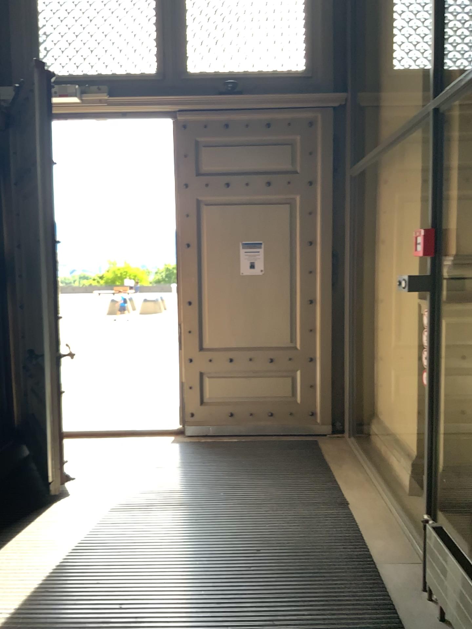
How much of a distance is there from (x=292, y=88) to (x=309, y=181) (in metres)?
0.80

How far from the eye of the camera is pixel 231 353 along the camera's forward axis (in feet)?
15.8

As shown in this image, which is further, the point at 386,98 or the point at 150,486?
the point at 386,98

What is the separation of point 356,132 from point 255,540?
338 cm

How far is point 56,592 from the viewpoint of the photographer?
2539mm

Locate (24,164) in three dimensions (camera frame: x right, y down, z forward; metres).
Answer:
(-1.74, -1.19, 4.37)

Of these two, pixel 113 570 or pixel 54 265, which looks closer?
pixel 113 570

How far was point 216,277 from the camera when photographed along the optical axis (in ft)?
15.6

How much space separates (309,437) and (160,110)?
316cm

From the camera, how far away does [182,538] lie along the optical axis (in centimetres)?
300

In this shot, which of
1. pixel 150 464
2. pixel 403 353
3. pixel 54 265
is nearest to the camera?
pixel 54 265

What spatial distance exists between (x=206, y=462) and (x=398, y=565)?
181 centimetres

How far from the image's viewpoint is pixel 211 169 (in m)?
4.66

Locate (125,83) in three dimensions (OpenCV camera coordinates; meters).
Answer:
(-0.95, -1.94, 4.57)

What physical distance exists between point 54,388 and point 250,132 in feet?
8.86

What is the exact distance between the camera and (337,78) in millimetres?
4512

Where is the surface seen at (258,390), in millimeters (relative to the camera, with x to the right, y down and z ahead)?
(211, 760, 4824)

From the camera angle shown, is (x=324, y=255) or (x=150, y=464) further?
(x=324, y=255)

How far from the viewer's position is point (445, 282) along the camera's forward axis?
10.4 ft

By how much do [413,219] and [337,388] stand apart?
5.67 feet

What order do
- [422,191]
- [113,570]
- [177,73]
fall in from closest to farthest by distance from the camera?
1. [113,570]
2. [422,191]
3. [177,73]

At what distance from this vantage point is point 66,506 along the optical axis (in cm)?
344

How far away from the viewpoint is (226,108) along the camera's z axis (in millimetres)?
4570
